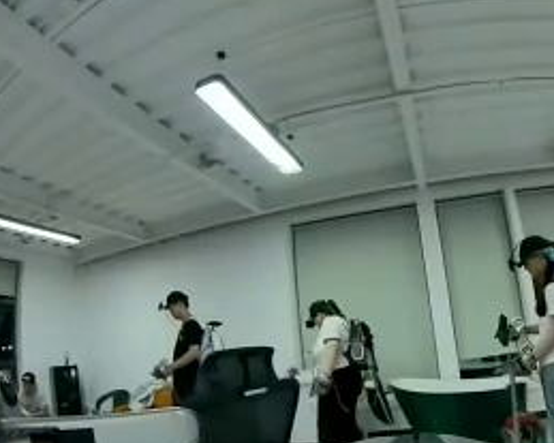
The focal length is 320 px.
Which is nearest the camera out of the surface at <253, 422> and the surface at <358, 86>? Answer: surface at <253, 422>
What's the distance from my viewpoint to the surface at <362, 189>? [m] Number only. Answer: 3.34
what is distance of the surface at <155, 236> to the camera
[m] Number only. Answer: 4.58
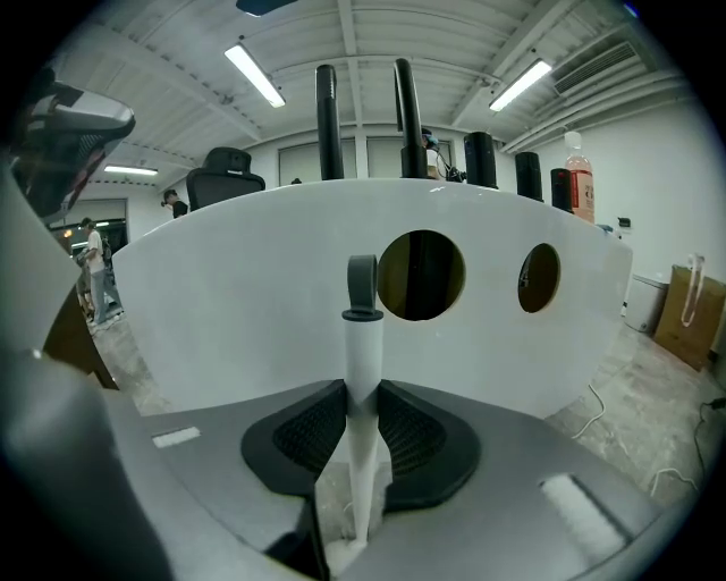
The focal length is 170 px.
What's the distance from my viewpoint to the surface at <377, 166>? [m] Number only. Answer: 2.67
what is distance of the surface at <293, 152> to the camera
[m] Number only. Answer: 2.60
